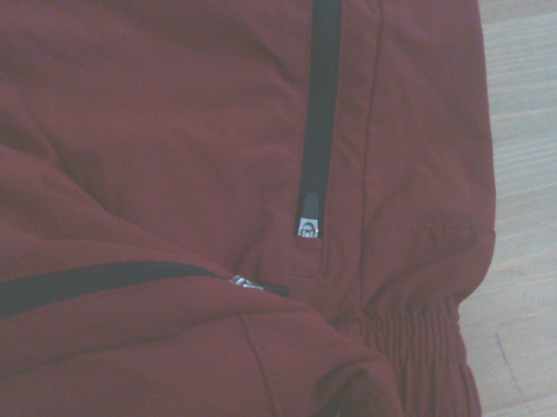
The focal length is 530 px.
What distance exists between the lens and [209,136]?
213mm

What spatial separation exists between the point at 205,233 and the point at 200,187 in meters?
0.019

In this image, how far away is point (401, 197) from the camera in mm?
215

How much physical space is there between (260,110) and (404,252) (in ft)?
0.271

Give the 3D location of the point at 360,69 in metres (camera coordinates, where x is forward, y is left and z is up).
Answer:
(0.223, -0.036, 0.062)

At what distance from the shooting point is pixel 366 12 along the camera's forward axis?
0.225m

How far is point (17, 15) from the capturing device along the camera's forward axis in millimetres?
212

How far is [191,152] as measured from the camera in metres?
0.210

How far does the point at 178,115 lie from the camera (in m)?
0.216

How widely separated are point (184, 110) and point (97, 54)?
0.042 m

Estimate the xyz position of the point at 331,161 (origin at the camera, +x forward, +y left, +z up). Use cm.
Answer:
(21.8, -2.3, 2.2)

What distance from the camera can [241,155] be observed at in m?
0.213

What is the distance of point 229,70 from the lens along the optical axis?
8.73 inches

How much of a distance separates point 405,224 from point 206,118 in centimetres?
9.1

